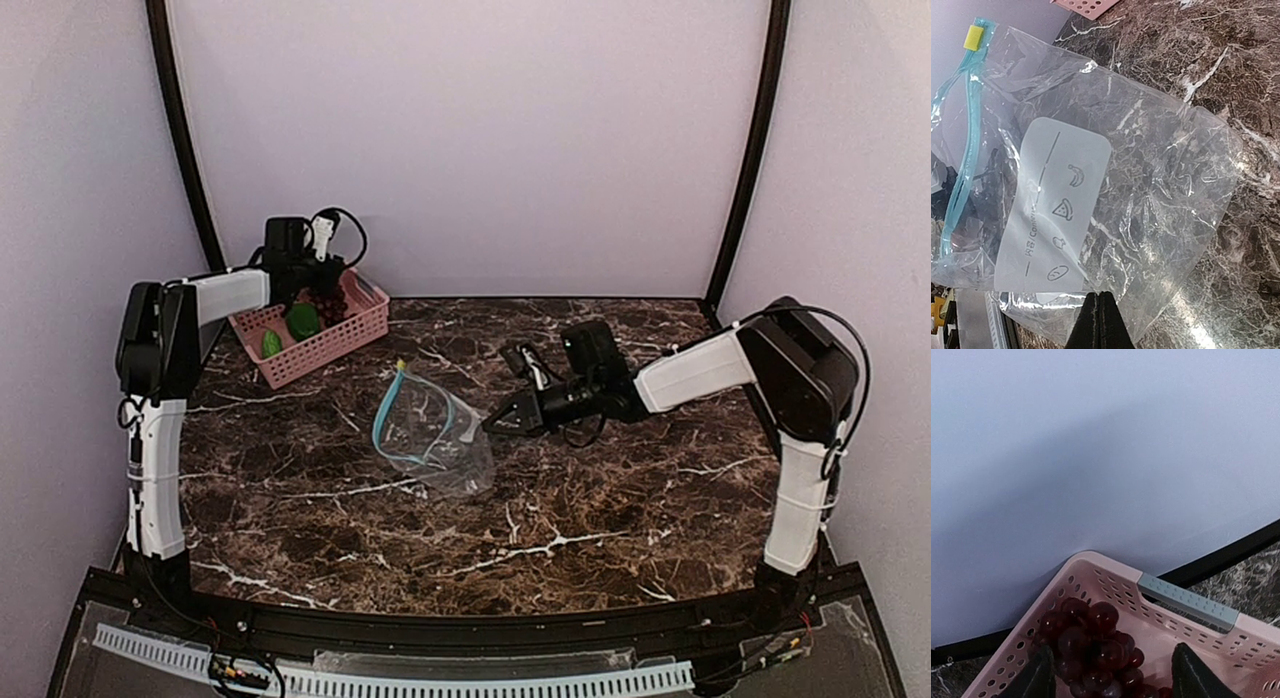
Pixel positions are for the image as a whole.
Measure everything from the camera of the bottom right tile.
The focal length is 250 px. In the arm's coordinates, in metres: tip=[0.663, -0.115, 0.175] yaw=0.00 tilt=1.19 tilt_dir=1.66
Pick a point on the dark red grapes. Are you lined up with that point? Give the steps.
Dark red grapes: pixel (1092, 643)
Spot straight below the gripper: (1144, 684)
Gap right in the picture ≈ -0.034 m
Gap up in the picture ≈ 0.030 m
Picture right, in the arm's axes = (cos(yaw), sin(yaw)) = (cos(0.00), sin(0.00)) = (1.000, 0.000)
Picture up, in the arm's axes = (-sin(yaw), cos(yaw)) = (0.000, 1.000)
Move = gap right * picture right + gap up * picture up = -0.034 * (1.000, 0.000) + 0.030 * (0.000, 1.000) = (-0.034, 0.030) m
Target = tip + move = (0.663, -0.115) + (-0.034, 0.030) = (0.629, -0.085) m
Distance to move = sqrt((-0.034)^2 + 0.030^2) = 0.045 m
Lined up (within 0.02 m)? 0.045 >= 0.02, so no
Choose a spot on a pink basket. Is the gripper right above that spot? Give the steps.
Pink basket: pixel (1100, 567)
Spot straight below the gripper: (1144, 684)
Gap right in the picture ≈ -0.025 m
Gap up in the picture ≈ 0.091 m
Picture right, in the arm's axes = (cos(yaw), sin(yaw)) = (cos(0.00), sin(0.00)) = (1.000, 0.000)
Picture up, in the arm's axes = (-sin(yaw), cos(yaw)) = (0.000, 1.000)
Move = gap right * picture right + gap up * picture up = -0.025 * (1.000, 0.000) + 0.091 * (0.000, 1.000) = (-0.025, 0.091) m
Target = tip + move = (0.663, -0.115) + (-0.025, 0.091) = (0.638, -0.024) m
Distance to move = sqrt((-0.025)^2 + 0.091^2) = 0.094 m
Lined up (within 0.02 m)? 0.094 >= 0.02, so no
